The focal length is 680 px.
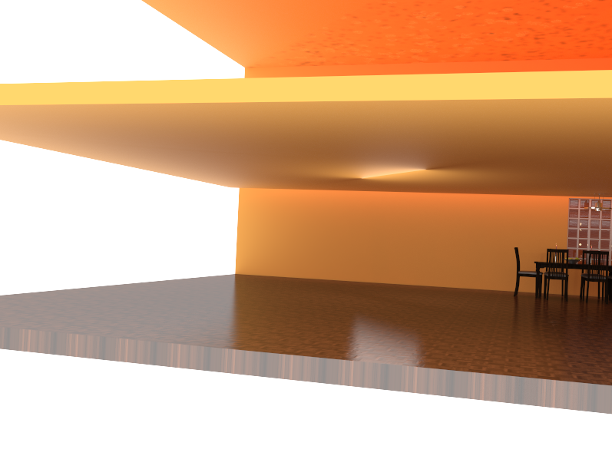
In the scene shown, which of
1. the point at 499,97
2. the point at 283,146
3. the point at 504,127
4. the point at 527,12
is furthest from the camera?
the point at 527,12

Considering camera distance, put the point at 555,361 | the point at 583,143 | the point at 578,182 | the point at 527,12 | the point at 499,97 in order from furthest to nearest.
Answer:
the point at 527,12
the point at 578,182
the point at 583,143
the point at 555,361
the point at 499,97

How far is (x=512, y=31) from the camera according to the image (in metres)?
10.7

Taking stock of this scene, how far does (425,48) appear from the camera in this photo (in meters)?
11.8

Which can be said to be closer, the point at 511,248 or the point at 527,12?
the point at 527,12

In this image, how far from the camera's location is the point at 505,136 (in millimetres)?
5615

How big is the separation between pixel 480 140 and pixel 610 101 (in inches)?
72.4

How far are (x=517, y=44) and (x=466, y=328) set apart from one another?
663 centimetres

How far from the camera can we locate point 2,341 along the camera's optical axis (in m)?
5.30

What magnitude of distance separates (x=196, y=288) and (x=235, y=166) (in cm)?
184

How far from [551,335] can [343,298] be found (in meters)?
3.48

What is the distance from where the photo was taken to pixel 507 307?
8898 mm

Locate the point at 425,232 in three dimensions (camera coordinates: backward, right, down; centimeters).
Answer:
(-1269, 224, 5)

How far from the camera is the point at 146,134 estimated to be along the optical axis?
21.7 ft

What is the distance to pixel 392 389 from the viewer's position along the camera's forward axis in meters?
4.38

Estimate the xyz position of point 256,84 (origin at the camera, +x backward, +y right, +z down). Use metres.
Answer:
(-4.72, -0.34, -1.01)

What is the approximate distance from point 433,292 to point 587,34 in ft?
15.6

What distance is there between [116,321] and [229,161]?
3290mm

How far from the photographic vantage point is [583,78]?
4073 millimetres

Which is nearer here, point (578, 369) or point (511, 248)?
point (578, 369)

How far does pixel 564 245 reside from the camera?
39.2 feet

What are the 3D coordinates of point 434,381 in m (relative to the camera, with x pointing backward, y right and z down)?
(-4.30, 0.81, 0.96)

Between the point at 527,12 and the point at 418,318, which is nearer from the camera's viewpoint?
the point at 418,318
